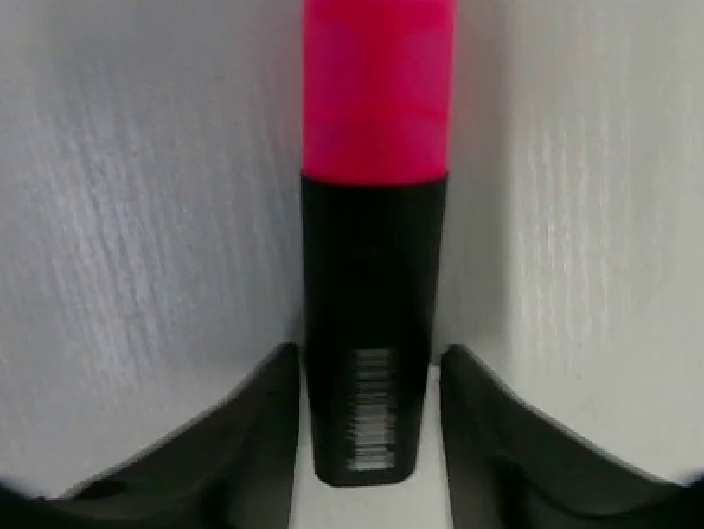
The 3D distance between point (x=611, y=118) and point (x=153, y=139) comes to 0.089 m.
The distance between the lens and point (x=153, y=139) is 0.131 m.
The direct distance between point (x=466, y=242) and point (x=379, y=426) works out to 0.042 m.
